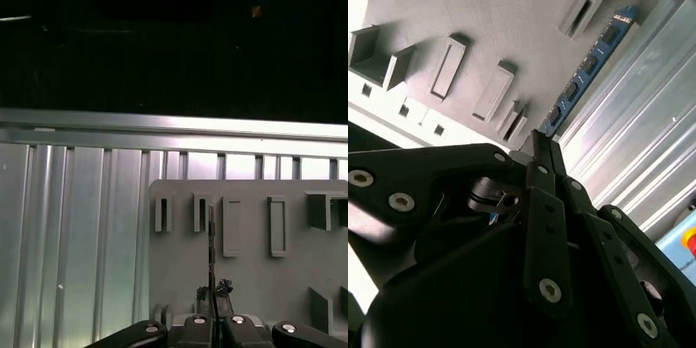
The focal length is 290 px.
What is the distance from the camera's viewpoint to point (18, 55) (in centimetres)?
113.7

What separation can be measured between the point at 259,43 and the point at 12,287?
113.2cm

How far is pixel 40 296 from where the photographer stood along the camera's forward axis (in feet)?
0.978

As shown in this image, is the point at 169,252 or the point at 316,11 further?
the point at 316,11

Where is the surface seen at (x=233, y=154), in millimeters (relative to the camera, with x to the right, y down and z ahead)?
(63, -21, 298)

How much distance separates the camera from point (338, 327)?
9.67 inches

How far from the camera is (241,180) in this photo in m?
0.289

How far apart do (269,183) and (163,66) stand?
93.3 cm

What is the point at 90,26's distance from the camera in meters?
1.129

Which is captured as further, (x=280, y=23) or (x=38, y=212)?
(x=280, y=23)

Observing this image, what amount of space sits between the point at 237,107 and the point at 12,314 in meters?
0.974

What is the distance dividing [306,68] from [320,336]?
1192 mm

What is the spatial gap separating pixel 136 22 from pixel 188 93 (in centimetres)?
34.3

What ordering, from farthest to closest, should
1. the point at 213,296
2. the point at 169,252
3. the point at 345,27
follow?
the point at 345,27 > the point at 169,252 > the point at 213,296

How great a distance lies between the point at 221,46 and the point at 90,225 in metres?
1.013

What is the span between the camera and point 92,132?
1.006 ft

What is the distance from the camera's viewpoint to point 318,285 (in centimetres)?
27.7

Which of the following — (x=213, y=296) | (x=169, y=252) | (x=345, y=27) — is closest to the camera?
(x=213, y=296)

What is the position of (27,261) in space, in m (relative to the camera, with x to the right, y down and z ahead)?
(-0.150, 0.090, 0.301)

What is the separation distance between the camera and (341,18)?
43.23 inches

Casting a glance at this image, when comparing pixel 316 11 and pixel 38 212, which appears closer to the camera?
pixel 38 212

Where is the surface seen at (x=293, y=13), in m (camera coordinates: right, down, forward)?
(0.471, -0.635, 1.104)

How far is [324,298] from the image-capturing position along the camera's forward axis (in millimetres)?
245
